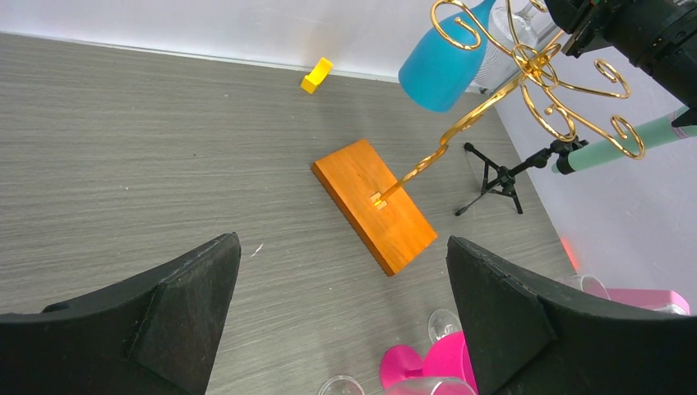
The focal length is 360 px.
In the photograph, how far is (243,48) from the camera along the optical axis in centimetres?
60.6

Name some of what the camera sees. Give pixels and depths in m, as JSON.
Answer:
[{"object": "rack", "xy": [538, 67], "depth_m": 0.340}]

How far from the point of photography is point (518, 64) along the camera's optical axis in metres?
0.351

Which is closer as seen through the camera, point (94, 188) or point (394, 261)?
point (94, 188)

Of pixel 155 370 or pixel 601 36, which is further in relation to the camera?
pixel 601 36

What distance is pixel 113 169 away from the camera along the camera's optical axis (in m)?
0.437

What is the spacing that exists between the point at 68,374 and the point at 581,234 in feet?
3.045

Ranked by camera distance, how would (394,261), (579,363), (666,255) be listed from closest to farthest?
1. (579,363)
2. (394,261)
3. (666,255)

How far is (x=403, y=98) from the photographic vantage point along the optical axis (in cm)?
76.4

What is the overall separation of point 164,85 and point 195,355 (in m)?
0.516

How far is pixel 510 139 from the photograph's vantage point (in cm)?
89.2

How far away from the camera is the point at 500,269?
10.2 centimetres

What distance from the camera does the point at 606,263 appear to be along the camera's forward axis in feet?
2.466

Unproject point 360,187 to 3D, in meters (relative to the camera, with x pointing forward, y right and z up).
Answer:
(0.574, 0.019, 0.018)

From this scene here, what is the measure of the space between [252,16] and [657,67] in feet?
1.702

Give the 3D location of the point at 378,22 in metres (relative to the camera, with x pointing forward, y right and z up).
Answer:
(0.648, 0.055, 0.323)

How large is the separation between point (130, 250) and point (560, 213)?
84.7 cm

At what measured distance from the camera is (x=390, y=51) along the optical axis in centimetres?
72.5
